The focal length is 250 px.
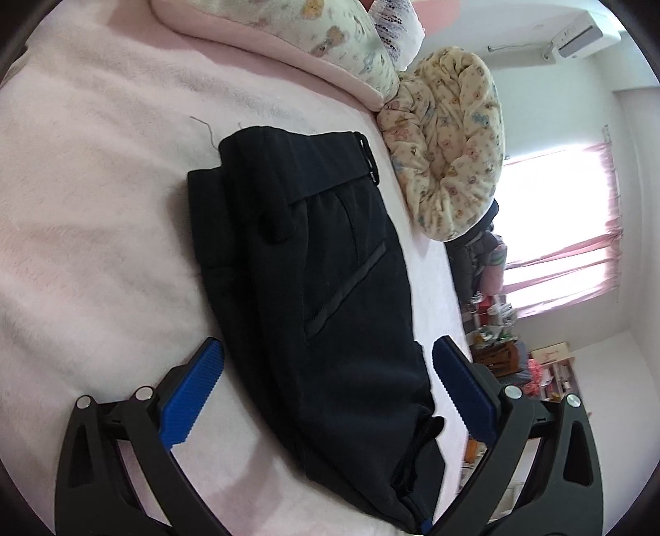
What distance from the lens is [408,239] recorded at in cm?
54.5

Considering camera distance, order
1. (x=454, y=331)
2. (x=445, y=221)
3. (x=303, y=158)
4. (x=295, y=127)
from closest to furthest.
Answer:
(x=303, y=158)
(x=295, y=127)
(x=445, y=221)
(x=454, y=331)

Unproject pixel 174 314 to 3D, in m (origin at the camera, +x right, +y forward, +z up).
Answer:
(-0.067, 0.094, -0.019)

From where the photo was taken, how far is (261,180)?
10.0 cm

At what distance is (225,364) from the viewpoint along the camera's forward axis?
0.364ft

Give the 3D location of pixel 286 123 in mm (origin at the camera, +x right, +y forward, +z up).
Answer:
(-39, 201, 133)

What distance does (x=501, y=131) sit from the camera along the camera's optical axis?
0.472 m

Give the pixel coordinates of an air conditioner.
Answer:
(585,35)

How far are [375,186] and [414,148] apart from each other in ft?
1.402

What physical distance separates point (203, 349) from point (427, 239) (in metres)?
0.790

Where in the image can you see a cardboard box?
[553,354]

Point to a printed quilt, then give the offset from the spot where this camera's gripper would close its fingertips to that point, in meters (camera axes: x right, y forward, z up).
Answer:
[449, 152], offset (0.307, 0.415, 0.334)

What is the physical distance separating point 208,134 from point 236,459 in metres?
0.181

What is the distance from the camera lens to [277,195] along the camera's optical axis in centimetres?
10.5

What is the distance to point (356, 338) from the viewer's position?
0.179 metres

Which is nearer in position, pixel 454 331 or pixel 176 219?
pixel 176 219

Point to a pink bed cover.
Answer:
[103,185]

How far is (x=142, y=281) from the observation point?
8.3 cm

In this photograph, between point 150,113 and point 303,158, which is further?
point 303,158

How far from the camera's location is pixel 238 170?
0.098m

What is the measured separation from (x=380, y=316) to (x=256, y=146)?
0.166 meters
